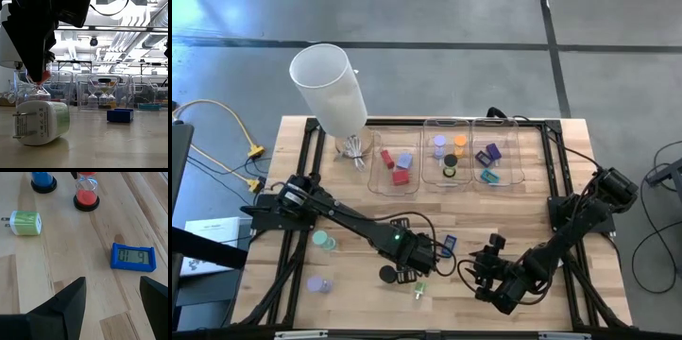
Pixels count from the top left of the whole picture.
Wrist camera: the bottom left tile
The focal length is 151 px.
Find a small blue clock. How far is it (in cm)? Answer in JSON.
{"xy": [133, 258], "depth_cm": 21.6}
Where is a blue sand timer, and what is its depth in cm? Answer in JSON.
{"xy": [44, 181], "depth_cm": 26.2}
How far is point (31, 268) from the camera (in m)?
0.206
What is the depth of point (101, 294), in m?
0.200
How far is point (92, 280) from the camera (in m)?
0.207
